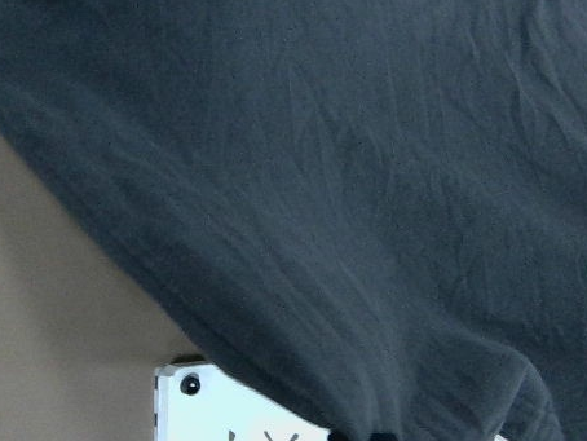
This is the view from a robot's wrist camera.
What's the depth of the point at (448, 376) in this frame? -> about 226 mm
Roughly how far is the point at (437, 395) from the point at (192, 211) in the actual scene? -> about 113 mm
How far away from the viewer does the point at (437, 395) sit? -> about 210 mm
Tell me the distance between the camera and the point at (192, 211). -> about 229 mm
